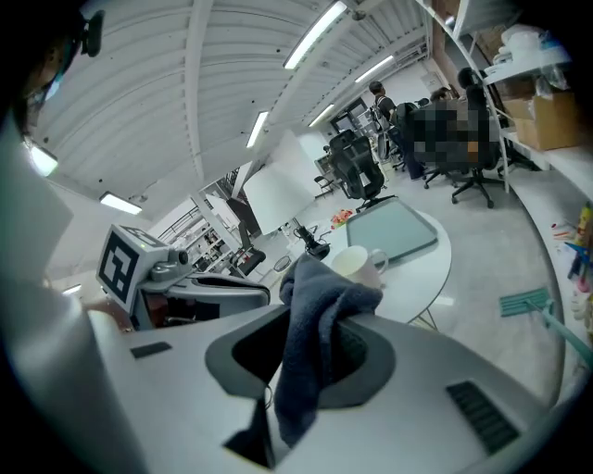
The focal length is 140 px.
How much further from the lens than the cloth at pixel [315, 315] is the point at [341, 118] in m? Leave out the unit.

4.15

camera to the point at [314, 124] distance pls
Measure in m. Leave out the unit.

4.34

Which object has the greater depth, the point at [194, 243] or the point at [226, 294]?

point at [194, 243]

